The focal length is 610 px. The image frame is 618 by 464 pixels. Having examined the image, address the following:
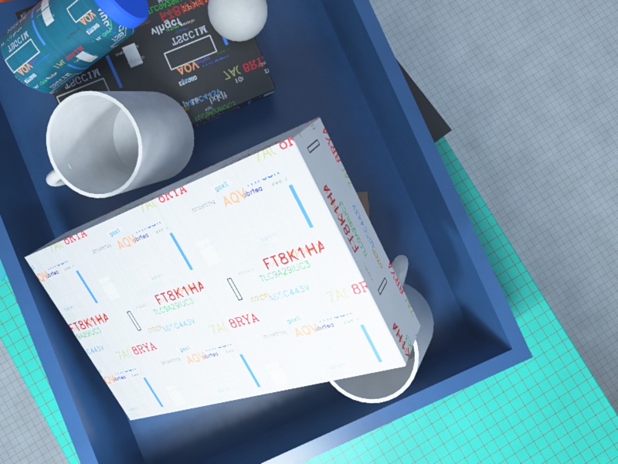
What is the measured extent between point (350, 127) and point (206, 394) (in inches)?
12.85

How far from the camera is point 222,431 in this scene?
0.648m

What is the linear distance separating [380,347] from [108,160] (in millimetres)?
323

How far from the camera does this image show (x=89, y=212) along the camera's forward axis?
0.666 metres

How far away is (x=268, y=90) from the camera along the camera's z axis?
0.626m

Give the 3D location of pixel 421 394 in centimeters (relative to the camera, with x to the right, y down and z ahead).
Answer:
(9.9, 14.3, 54.2)

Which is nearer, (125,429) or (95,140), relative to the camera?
(95,140)

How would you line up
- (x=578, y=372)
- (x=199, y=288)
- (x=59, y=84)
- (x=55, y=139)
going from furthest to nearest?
(x=578, y=372) → (x=59, y=84) → (x=55, y=139) → (x=199, y=288)

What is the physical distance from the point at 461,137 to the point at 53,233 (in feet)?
3.713

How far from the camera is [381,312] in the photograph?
0.436 meters

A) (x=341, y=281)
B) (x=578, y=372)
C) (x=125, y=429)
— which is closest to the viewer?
(x=341, y=281)

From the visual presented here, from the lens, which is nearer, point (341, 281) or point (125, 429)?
point (341, 281)

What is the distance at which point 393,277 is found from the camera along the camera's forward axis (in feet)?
1.547

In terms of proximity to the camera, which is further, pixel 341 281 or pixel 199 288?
pixel 199 288

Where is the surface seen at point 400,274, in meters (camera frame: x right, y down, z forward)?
(0.087, 0.041, 0.585)

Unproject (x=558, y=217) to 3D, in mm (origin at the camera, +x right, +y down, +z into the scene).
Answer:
(627, -36, 1535)

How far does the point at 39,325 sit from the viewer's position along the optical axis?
0.538 metres

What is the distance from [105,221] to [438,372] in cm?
33.3

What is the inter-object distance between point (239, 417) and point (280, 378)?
18.0 cm

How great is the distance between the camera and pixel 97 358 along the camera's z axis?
57.0cm

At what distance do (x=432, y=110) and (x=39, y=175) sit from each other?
44.1 cm

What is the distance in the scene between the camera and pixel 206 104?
24.44 inches

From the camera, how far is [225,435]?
64.7 centimetres
